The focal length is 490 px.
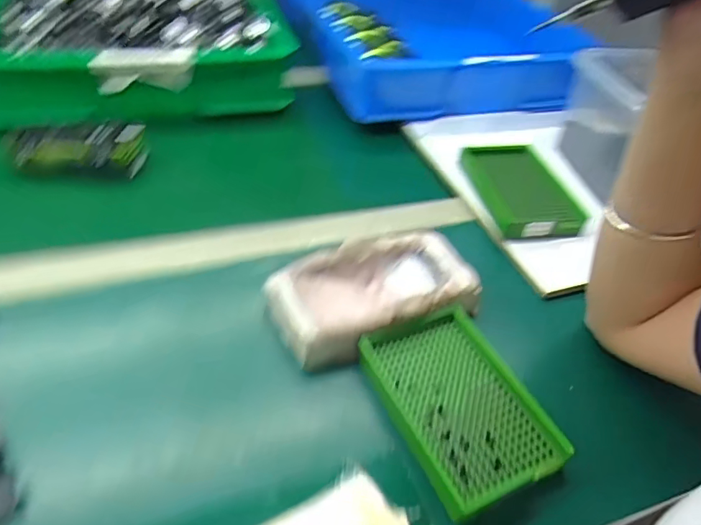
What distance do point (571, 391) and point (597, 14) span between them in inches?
10.34

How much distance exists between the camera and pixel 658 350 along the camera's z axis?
1.185 ft

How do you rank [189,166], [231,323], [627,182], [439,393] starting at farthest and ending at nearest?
[231,323]
[189,166]
[439,393]
[627,182]

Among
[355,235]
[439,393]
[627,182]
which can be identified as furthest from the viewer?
[355,235]

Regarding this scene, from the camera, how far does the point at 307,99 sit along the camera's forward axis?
0.665 metres

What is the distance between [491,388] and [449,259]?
122 millimetres

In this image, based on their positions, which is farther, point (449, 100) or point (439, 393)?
point (449, 100)

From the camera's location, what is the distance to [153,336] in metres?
0.835

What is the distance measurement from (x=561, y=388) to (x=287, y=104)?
1.571 feet

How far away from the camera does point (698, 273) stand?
33.6 cm

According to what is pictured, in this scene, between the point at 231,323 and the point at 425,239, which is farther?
the point at 231,323

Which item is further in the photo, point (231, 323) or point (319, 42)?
point (231, 323)

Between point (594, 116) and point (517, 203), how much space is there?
7.60 inches

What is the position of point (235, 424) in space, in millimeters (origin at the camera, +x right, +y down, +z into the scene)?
(-217, 307, 930)

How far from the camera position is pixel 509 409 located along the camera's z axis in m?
0.350

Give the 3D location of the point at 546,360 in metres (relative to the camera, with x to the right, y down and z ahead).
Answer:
(0.161, 0.081, 0.405)

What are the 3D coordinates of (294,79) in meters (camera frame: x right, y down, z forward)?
(-0.085, -0.277, 0.751)

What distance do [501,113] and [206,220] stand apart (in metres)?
0.448

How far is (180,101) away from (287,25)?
205 millimetres

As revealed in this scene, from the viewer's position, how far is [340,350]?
0.371m

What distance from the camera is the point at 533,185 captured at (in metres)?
0.598

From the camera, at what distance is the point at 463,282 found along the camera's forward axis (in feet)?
1.360

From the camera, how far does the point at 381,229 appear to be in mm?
513
